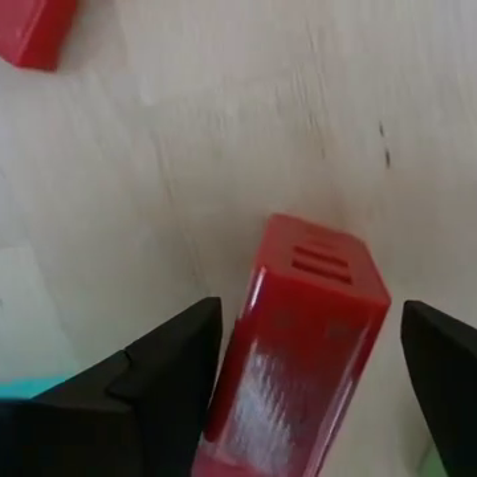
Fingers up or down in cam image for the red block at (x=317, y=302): Up.
